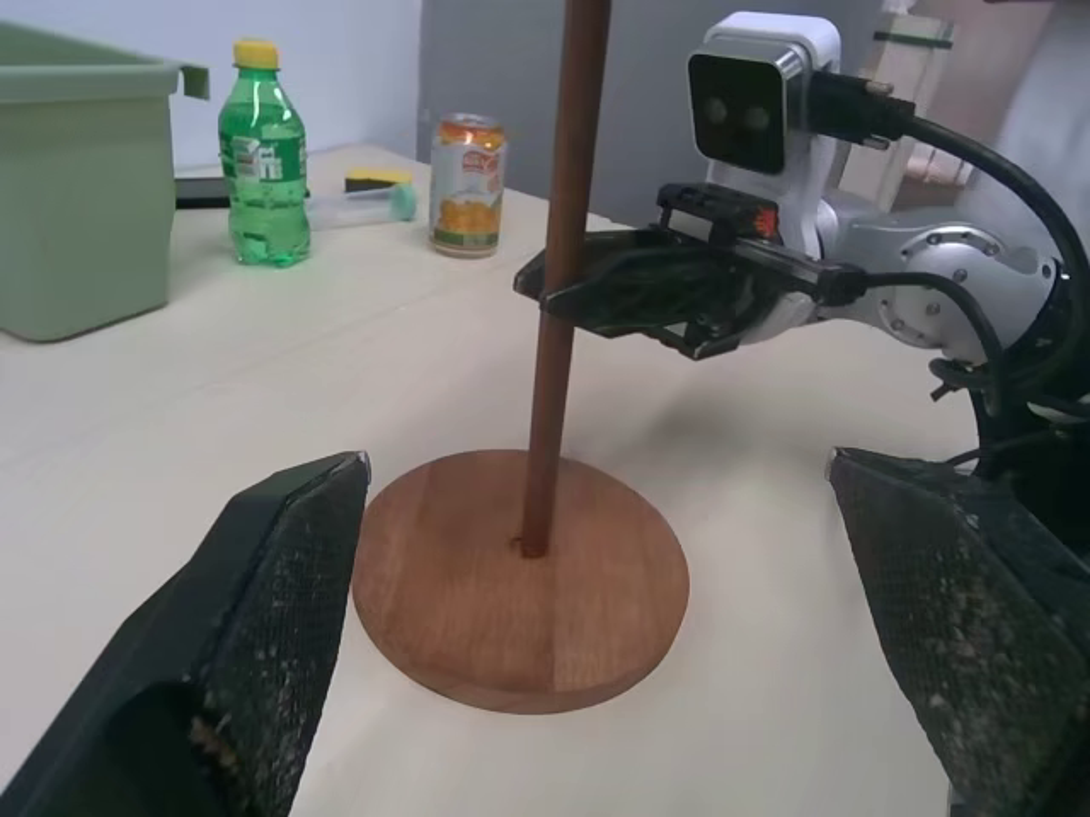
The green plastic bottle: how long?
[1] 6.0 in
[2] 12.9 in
1
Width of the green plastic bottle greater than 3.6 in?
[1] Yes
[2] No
2
